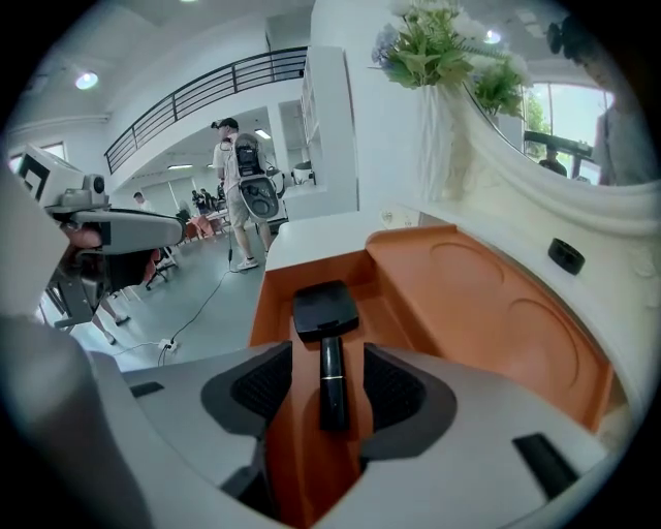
Input: How far from the camera would you say the spot at (266, 350) is? Answer in a sentence.
Output: The camera is 9.1 cm from the spot at (266, 350).
Input: Give the depth of the spot at (273, 379) relative to the camera. Answer in a sentence.
Output: I'd say 8.2 cm.
Input: what depth is the spot at (192, 257) at
Answer in a sentence.
Output: I'd estimate 243.1 cm.
